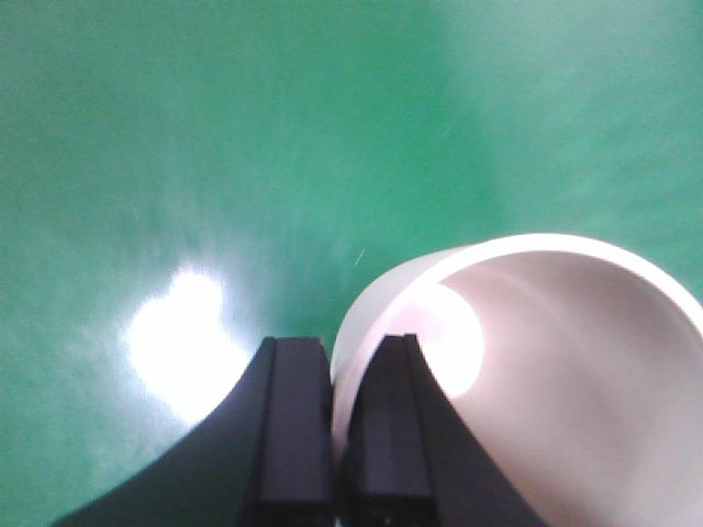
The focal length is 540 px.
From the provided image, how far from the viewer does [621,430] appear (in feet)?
0.42

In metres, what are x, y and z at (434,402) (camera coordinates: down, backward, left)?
(0.026, -0.089, -0.015)

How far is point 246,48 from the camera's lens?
29.2 cm

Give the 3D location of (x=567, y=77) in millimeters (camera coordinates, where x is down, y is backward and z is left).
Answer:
(-90, -301, -125)

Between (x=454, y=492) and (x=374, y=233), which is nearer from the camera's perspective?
(x=454, y=492)

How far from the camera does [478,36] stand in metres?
0.30

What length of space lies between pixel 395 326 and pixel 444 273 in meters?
0.10

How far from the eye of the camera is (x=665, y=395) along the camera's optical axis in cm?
11.8

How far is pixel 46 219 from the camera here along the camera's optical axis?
26.9 cm

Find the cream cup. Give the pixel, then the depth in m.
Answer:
[549,363], 0.154 m

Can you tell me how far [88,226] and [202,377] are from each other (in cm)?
9.4

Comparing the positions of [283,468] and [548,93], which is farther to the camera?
[548,93]

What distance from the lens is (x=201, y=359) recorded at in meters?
0.26

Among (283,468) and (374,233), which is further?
(374,233)

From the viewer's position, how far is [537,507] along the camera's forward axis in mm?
142

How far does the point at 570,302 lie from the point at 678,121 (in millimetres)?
223

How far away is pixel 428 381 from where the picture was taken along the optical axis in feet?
0.31

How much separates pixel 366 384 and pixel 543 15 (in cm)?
28.3
